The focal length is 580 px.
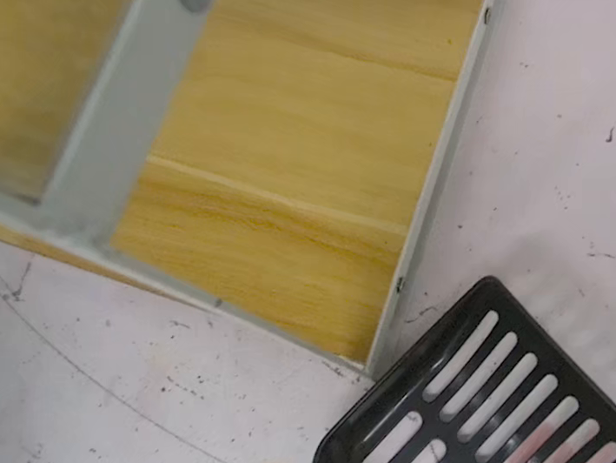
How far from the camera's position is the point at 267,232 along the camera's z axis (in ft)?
0.888

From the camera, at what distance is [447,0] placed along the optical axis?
278mm

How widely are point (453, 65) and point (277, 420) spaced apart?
175 mm

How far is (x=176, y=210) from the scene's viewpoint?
288 millimetres

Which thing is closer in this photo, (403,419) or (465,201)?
(403,419)

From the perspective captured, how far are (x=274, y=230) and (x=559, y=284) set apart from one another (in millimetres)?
133

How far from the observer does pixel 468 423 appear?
0.247 metres

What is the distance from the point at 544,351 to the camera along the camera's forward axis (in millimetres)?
217

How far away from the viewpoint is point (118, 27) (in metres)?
0.090

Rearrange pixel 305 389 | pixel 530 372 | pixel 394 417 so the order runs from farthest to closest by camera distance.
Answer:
pixel 305 389
pixel 394 417
pixel 530 372

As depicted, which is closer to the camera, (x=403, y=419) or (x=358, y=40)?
(x=403, y=419)

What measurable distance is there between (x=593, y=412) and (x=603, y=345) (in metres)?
0.045

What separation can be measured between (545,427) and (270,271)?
135 mm

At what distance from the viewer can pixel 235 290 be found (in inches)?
10.53

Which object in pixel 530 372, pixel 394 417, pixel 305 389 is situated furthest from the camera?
pixel 305 389

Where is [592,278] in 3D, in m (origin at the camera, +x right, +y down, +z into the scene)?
(0.134, 0.020, 0.252)

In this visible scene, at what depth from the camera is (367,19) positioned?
28.8cm

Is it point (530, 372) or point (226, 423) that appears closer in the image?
point (530, 372)

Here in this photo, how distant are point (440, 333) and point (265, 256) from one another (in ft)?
0.270

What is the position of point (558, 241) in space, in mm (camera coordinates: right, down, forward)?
(121, 4, 263)

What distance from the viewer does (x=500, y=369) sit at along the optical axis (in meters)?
0.236

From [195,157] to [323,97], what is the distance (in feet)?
0.210

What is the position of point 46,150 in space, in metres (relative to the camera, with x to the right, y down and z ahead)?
(-0.031, -0.009, 0.086)
